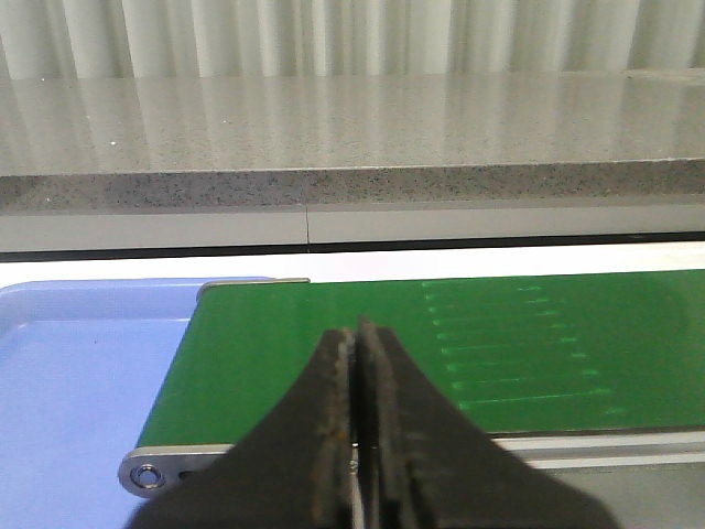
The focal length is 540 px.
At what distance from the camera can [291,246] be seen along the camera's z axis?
0.586 m

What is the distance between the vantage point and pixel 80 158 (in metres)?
0.579

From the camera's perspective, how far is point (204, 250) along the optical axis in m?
0.586

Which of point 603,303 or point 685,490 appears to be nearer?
point 685,490

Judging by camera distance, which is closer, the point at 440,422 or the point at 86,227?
the point at 440,422

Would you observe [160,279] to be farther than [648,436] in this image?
Yes

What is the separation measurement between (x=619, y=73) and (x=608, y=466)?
93.7cm

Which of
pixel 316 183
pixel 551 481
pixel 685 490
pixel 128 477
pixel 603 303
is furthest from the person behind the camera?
pixel 316 183

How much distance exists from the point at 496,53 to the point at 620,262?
629mm

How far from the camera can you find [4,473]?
0.320m

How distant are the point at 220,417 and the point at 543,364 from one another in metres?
0.174

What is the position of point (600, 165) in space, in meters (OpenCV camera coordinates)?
(0.247, -0.074, 0.542)

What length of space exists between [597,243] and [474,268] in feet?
0.522

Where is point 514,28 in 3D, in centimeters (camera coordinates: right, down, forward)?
(30.5, -40.0, 102.8)

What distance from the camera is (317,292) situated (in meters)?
0.372

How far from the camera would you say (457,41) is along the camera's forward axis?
1040 mm

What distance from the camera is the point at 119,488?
309 millimetres

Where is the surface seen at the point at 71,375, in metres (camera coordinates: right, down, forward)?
(-0.207, 0.099, 0.399)

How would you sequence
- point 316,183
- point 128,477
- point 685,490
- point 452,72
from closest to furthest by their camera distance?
point 128,477
point 685,490
point 316,183
point 452,72

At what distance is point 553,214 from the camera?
1.897ft

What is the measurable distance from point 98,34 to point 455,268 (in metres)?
0.843

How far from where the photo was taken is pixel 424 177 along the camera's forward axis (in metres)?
0.542

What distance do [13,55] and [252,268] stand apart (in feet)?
2.669
